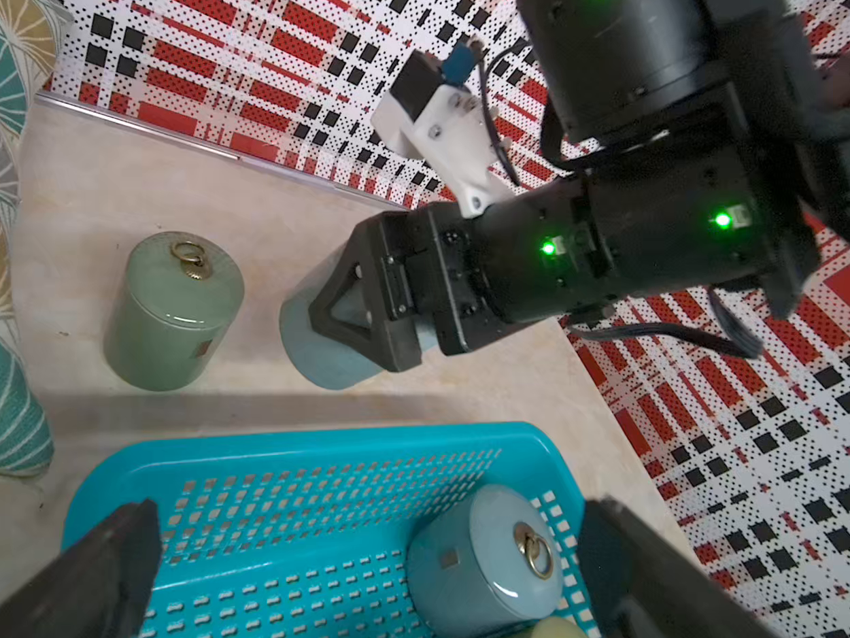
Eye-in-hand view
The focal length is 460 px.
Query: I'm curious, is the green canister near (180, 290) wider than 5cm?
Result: Yes.
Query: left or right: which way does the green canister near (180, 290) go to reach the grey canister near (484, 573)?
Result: Right.
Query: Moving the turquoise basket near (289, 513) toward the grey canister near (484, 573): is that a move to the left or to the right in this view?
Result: Right.
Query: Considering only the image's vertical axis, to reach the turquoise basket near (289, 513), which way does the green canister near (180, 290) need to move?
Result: Down.
